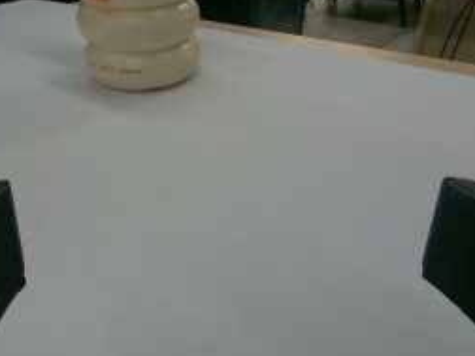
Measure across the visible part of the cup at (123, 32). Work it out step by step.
Physical size ~ 9.2 cm
Endpoints: (81, 32), (195, 32)
Size in the image = 195 - 81 = 114 px
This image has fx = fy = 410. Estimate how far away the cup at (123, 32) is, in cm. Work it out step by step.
Depth = focal length * physical size / size in the image = 410 * 9.2 / 114 = 33.1 cm
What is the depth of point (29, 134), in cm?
29.2
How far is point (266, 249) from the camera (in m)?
0.193
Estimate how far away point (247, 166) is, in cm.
25.1
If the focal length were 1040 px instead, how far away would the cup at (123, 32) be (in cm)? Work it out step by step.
Depth = focal length * physical size / size in the image = 1040 * 9.2 / 114 = 83.9 cm
